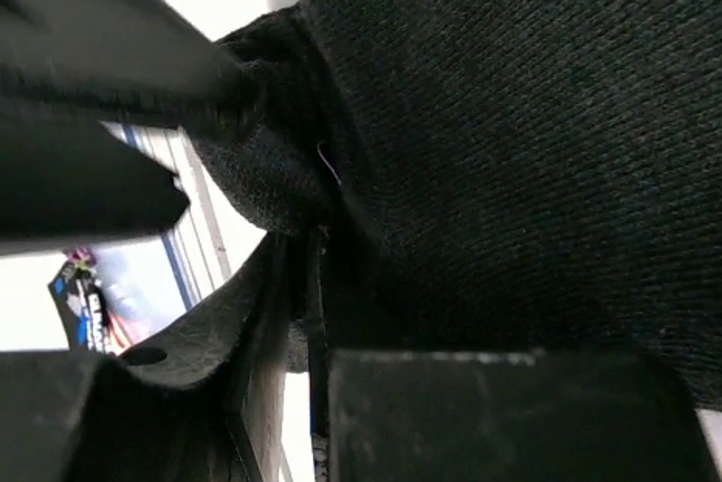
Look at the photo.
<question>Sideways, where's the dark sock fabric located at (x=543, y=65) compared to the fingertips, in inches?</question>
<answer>right by 1.4 inches</answer>
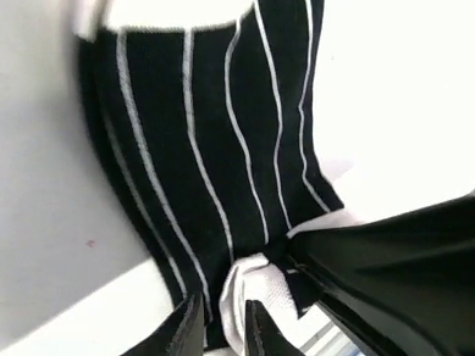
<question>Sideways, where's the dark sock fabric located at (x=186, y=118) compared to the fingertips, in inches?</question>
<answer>left by 0.4 inches</answer>
